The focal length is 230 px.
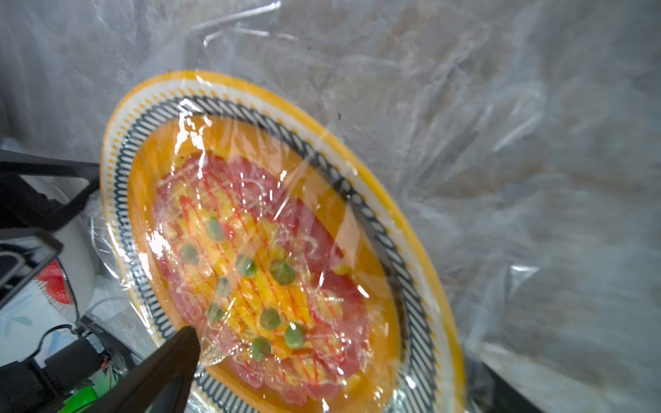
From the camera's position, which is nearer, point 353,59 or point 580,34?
point 580,34

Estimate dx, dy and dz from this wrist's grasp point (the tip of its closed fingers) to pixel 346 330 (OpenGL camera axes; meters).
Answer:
(0.013, -0.002, -0.011)

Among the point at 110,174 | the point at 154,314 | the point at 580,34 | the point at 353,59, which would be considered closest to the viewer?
the point at 580,34

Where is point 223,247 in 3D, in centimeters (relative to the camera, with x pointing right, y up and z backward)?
(-4.9, -2.1, -12.3)

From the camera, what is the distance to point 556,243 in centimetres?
7.7

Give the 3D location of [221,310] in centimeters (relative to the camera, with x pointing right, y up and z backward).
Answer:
(-5.6, -5.8, -13.9)

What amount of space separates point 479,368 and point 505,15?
0.10 meters

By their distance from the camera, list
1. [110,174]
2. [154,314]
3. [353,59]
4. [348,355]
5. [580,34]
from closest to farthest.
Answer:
[580,34], [353,59], [348,355], [110,174], [154,314]

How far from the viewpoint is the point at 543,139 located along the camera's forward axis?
7.1 cm

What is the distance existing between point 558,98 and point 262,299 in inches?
5.36

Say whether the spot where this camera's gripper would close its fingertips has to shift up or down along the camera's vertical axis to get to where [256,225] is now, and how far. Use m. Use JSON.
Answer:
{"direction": "up", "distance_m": 0.042}

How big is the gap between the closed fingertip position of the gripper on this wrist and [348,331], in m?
0.02

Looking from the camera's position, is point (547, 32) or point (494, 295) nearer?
point (547, 32)

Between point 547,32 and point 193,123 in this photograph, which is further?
point 193,123

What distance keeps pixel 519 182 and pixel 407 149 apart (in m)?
0.04

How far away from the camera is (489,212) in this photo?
0.273ft

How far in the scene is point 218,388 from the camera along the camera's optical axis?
160mm

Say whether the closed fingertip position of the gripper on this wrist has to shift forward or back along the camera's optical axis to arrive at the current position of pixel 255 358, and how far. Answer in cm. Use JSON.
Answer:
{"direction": "forward", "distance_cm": 4.4}

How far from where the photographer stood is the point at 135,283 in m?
0.16

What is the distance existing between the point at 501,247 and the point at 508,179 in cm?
2.4

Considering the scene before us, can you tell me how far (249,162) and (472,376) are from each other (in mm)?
105

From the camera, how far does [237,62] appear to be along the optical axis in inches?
4.38

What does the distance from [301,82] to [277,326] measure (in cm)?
11.3

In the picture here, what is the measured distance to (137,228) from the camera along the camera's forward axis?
149 mm

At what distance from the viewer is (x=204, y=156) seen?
0.360 ft

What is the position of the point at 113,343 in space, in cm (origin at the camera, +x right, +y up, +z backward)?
(-32.0, -20.1, -36.4)

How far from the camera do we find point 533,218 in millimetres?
78
